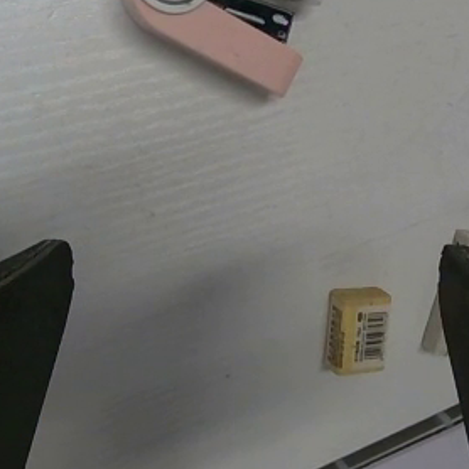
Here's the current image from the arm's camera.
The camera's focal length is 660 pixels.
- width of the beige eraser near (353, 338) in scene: 2.3 cm
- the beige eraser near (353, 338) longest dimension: 3.4 cm
